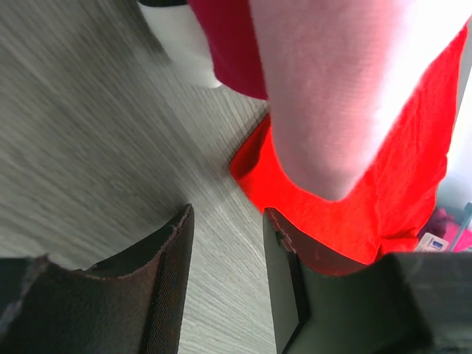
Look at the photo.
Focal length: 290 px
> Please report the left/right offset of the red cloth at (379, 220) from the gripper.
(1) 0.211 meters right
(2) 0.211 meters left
(1) 0.211 meters right
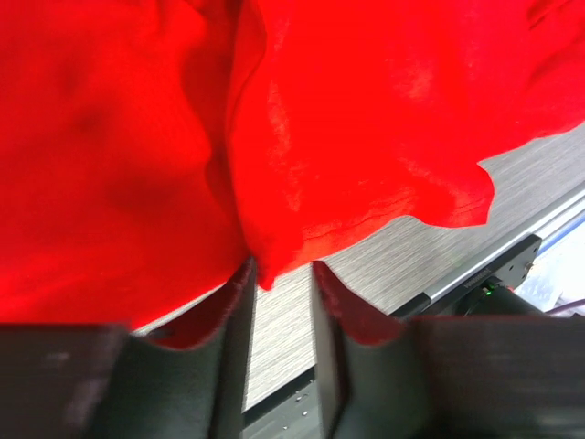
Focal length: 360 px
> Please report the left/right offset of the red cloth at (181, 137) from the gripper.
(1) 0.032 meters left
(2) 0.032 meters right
(1) 0.032 meters left
